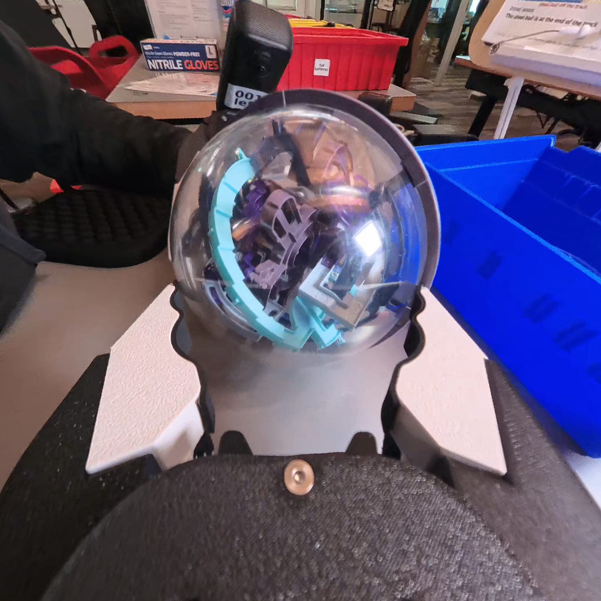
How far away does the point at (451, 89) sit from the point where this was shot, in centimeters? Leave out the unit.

445.6

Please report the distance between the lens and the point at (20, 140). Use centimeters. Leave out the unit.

29.8

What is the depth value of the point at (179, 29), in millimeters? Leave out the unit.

833

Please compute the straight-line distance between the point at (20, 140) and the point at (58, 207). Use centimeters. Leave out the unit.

8.0

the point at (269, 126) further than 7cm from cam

Yep

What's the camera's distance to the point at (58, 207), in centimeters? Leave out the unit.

31.4

